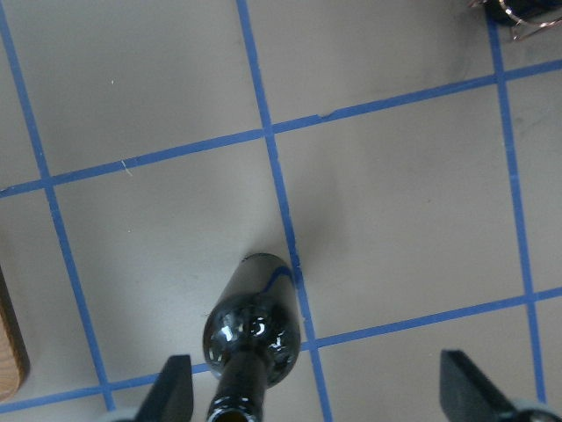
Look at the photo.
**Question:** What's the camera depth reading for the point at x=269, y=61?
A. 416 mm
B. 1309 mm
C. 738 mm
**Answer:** A

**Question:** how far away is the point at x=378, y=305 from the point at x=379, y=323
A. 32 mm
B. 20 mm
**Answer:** B

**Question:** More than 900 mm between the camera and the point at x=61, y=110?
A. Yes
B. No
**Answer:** B

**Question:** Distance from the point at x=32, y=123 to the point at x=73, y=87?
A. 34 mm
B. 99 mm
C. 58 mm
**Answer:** C

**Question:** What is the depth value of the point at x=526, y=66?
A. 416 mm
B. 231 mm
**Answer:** A

